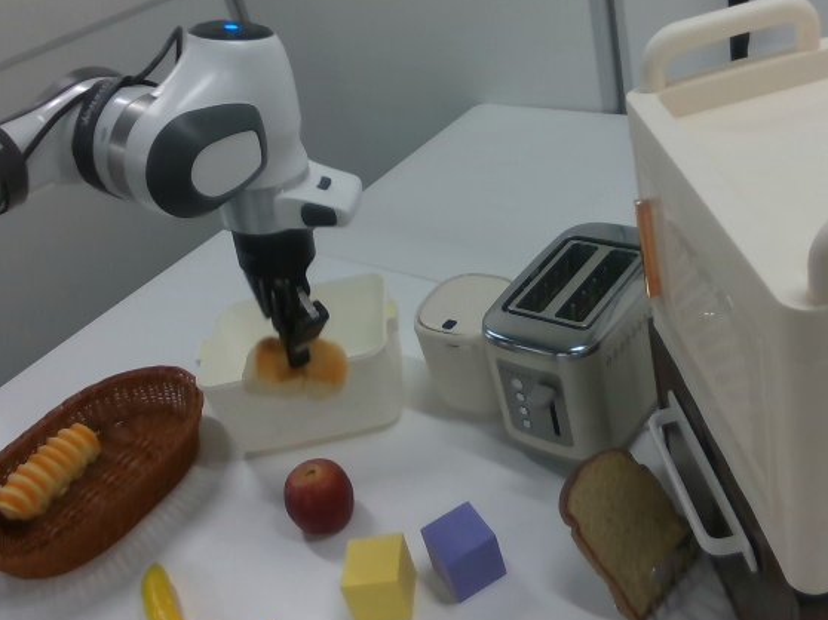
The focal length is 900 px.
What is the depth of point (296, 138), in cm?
80.3
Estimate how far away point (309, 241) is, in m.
0.864
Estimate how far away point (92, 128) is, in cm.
71.8
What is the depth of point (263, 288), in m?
0.898
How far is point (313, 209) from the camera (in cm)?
80.9
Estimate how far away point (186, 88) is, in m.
0.710
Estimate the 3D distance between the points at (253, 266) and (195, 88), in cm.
19.7
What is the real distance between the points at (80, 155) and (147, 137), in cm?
8.2
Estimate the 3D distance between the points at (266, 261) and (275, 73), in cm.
18.2
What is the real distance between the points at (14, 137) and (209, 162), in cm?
15.3
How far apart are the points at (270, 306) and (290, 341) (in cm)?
4.1
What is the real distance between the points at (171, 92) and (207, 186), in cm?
7.9
